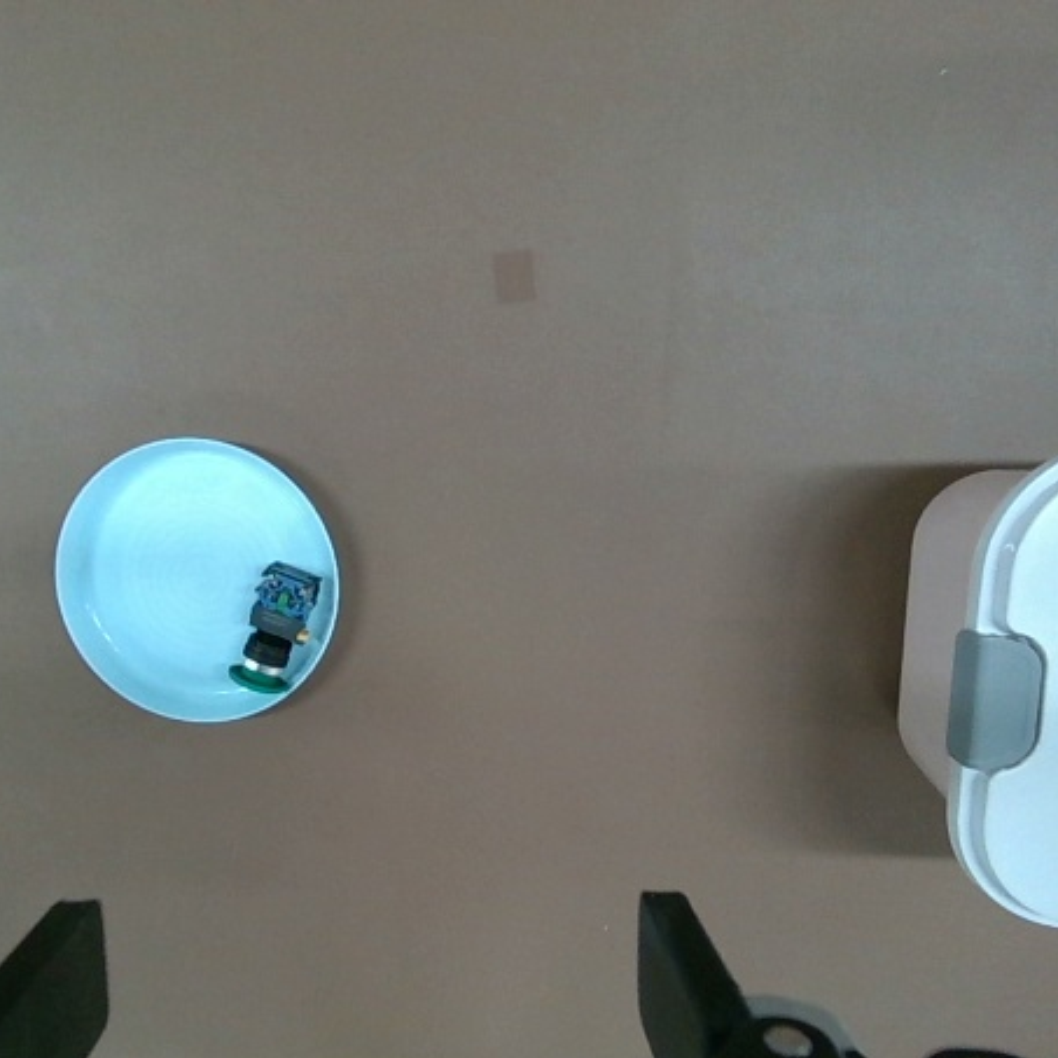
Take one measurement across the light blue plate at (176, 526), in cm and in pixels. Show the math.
Real size ~ 18.3 cm
Edges: (197, 440), (197, 720)
Size in the image = 720 - 440 = 280 px
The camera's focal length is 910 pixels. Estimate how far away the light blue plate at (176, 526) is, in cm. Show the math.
Depth = focal length * real size / size in the image = 910 * 18.3 / 280 = 59.5 cm
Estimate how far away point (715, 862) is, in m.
0.60
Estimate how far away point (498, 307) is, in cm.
54.8
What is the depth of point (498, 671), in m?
0.59
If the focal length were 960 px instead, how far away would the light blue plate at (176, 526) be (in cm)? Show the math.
Depth = focal length * real size / size in the image = 960 * 18.3 / 280 = 62.7 cm
